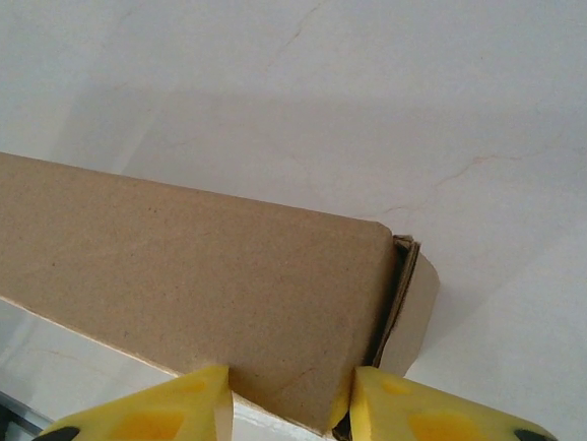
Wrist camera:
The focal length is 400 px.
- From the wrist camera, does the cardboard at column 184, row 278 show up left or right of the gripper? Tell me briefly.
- Left, I think.
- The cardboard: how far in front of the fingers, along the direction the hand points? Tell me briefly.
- Looks like 3.1cm.
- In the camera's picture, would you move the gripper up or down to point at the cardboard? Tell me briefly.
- Up, in the camera frame.
